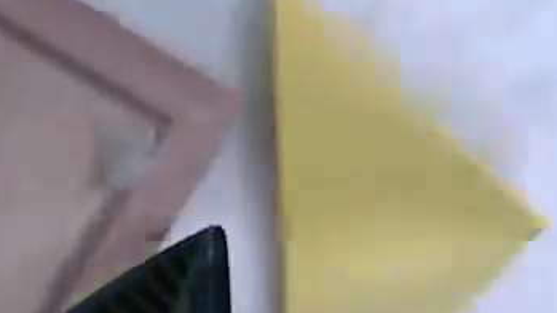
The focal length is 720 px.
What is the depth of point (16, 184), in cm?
13.6
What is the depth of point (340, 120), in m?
0.134
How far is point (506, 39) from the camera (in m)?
0.132
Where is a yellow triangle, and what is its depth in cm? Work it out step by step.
Position in the image: (398, 230)
Opposite edges: (283, 225), (533, 214)
Span in the image = √((533 - 283)² + (225 - 214)²) = 250 px
Physical span ≈ 4.7 cm
Distance from the camera = focal length × physical span / span in the image = 720 × 4.7 / 250 = 13.5 cm
